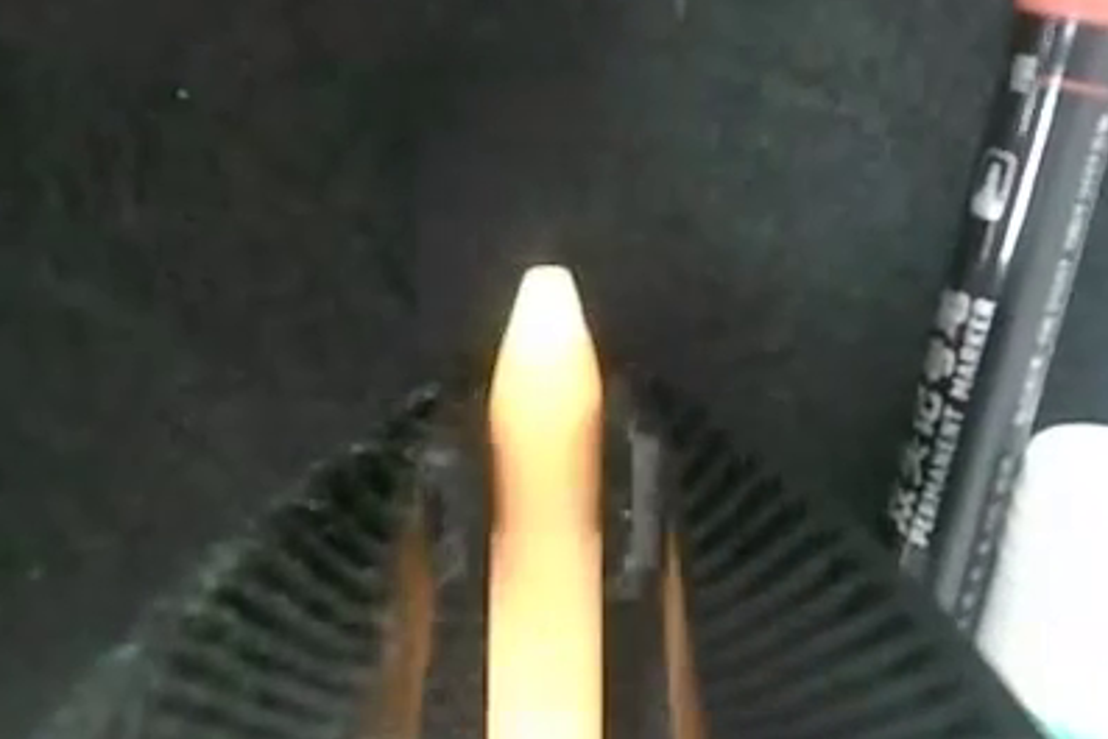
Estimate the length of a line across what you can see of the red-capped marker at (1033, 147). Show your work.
Real size ~ 1.0 cm
Edges: (984, 135), (1102, 166)
Size in the image = sqrt((1102 - 984)**2 + (166 - 135)**2) = 122 px
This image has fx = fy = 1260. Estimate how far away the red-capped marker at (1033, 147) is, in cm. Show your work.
Depth = focal length * real size / size in the image = 1260 * 1.0 / 122 = 10.3 cm
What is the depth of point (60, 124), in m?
0.11
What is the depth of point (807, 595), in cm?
9.9
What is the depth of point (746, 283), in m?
0.12
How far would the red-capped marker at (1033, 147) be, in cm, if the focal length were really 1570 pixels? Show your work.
Depth = focal length * real size / size in the image = 1570 * 1.0 / 122 = 12.9 cm
